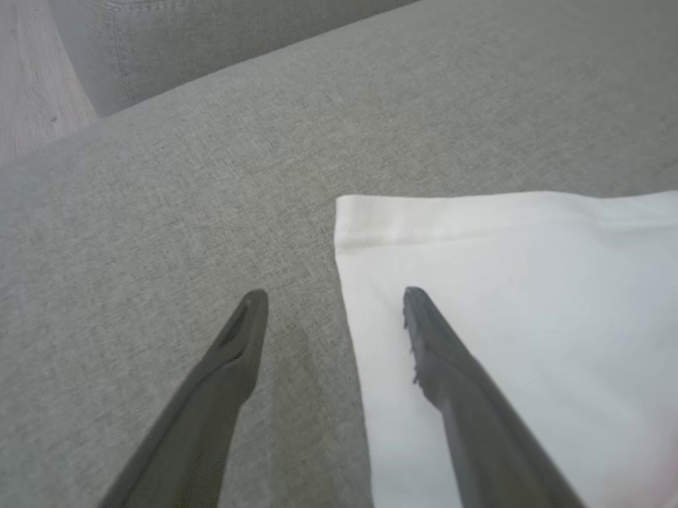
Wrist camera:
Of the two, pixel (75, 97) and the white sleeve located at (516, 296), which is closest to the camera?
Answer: white sleeve located at (516, 296)
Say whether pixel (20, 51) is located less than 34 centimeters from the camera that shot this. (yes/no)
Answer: no
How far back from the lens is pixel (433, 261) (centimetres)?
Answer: 11.7
